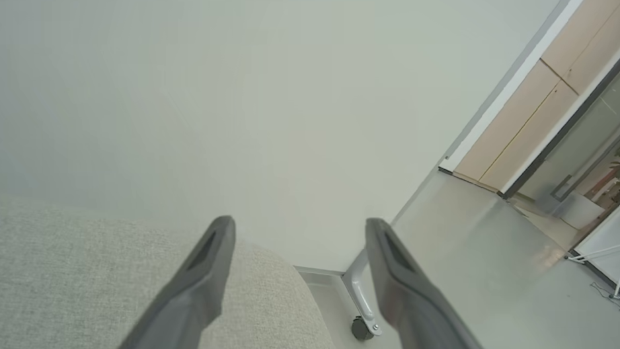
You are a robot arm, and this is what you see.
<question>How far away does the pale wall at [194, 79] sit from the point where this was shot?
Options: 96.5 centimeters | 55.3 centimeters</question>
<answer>55.3 centimeters</answer>
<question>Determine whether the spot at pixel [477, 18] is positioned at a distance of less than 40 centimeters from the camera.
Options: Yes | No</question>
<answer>No</answer>
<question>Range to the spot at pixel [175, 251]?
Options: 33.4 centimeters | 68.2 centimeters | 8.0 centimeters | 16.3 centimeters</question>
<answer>33.4 centimeters</answer>
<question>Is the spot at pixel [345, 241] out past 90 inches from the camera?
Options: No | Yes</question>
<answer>No</answer>
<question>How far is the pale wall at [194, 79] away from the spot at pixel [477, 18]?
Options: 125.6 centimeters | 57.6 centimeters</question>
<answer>57.6 centimeters</answer>
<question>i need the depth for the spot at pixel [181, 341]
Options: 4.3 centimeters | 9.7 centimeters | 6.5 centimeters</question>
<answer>6.5 centimeters</answer>
